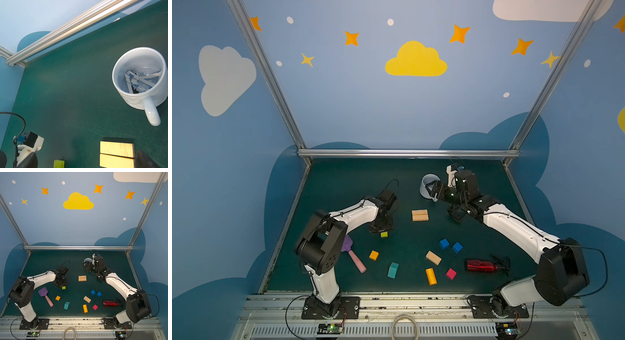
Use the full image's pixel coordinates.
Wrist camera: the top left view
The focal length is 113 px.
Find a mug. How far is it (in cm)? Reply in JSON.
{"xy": [147, 97], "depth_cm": 19.1}
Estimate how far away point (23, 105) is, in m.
0.585
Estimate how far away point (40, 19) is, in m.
0.458
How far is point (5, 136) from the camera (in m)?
0.598
